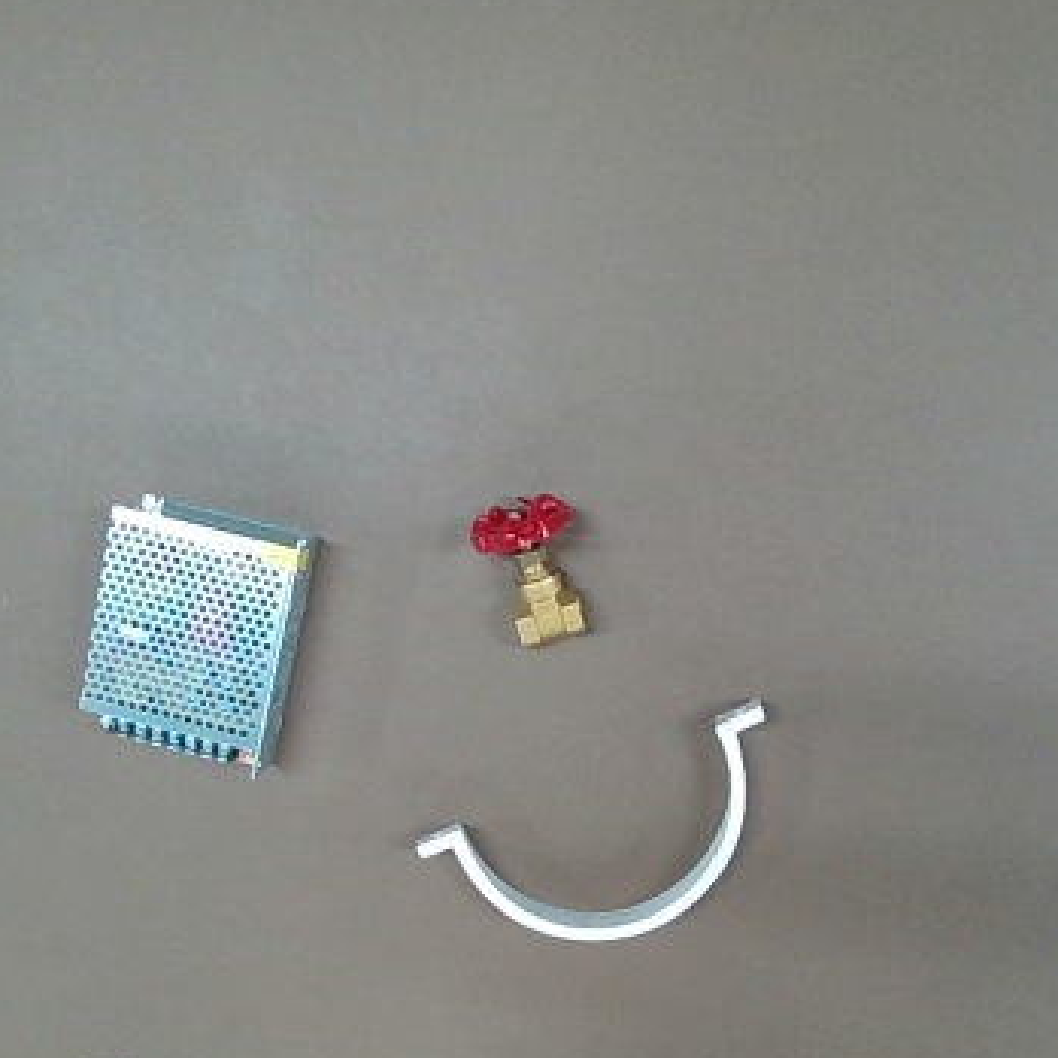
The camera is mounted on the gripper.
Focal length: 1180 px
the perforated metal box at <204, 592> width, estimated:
10.6 centimeters
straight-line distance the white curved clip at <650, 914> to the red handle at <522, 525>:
21.8 centimeters
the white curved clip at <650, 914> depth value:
63.3 centimeters
